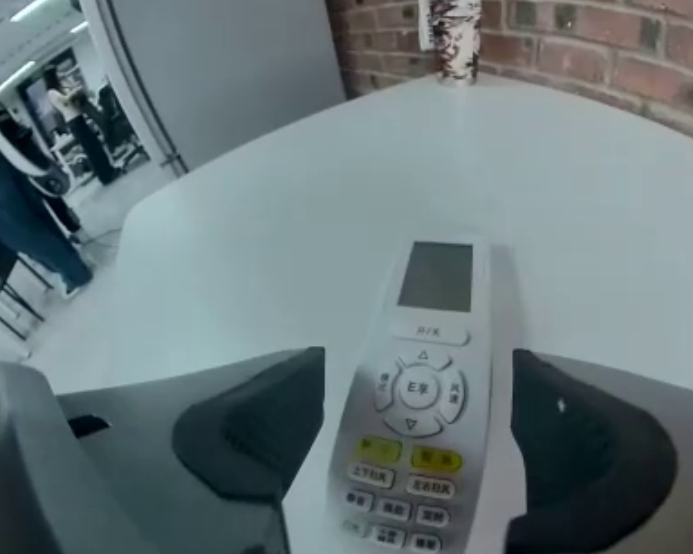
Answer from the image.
**Question:** I wonder if the cup seen at 450,20 is further away from the camera than the white remote control seen at 417,439.
**Answer:** Yep

**Question:** Let me know the depth of the point at 334,40. Give it in inches.
**Answer:** Around 26.0 inches

**Question:** what depth is the point at 397,260 at
Give it in inches.
**Answer:** Around 5.4 inches

**Question:** what depth is the point at 213,11 at
Give it in inches.
**Answer:** Around 16.3 inches

**Question:** Q: distance between the white remote control seen at 417,439 and the point at 504,17? Give it in inches.
**Answer:** Around 20.4 inches

**Question:** Please report the distance between the lens and the point at 504,17. Give it in inches.
**Answer:** Around 9.8 inches

**Question:** I'm trying to tell which is farther from the camera, the point at 529,145 or the point at 457,439.
**Answer:** The point at 529,145

